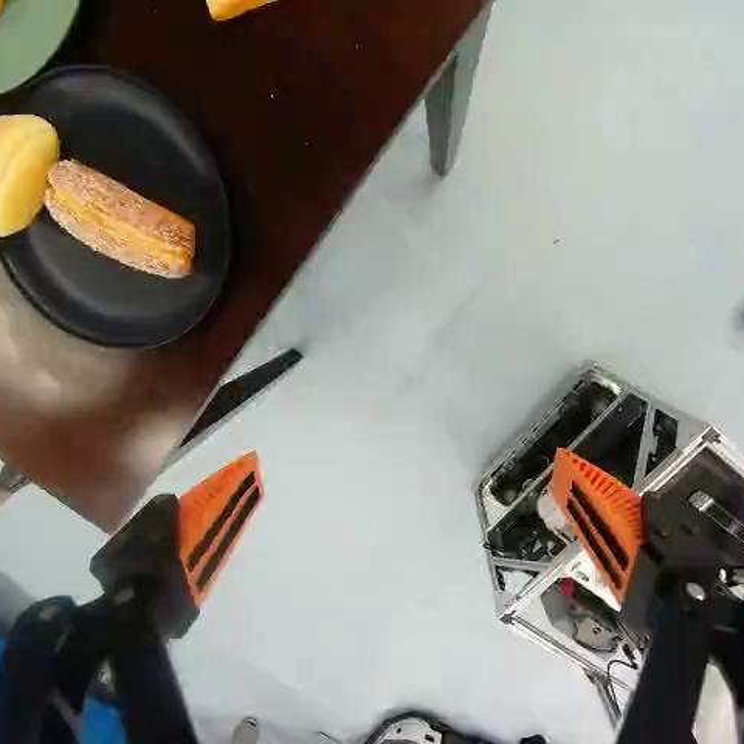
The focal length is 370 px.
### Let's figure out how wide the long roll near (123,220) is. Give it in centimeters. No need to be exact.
6

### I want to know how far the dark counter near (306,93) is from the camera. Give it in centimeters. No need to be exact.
33

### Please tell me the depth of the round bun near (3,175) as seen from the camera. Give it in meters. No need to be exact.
0.31

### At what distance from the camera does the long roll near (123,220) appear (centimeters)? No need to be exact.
32

